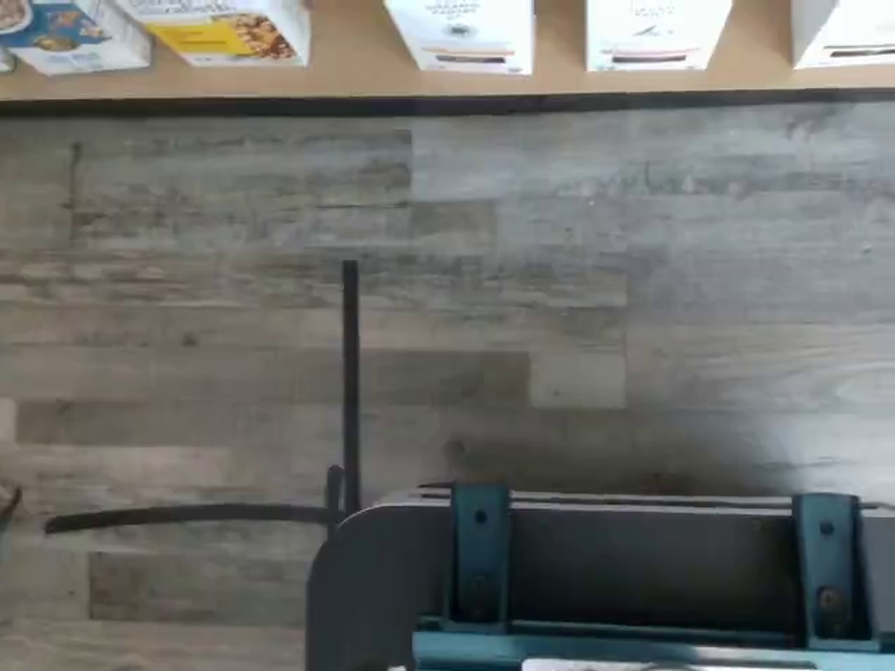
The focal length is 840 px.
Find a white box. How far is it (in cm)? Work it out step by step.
Pixel: (452, 35)
Opposite edges: (403, 37), (533, 37)
Size in pixels = 533 - 403 = 130 px
Actual size: about 12.3 cm
Distance from the camera = focal length * actual size / size in pixels = 840 * 12.3 / 130 = 79.5 cm
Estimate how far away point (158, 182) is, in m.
1.020
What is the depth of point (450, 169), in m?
0.969
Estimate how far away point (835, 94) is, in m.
0.887
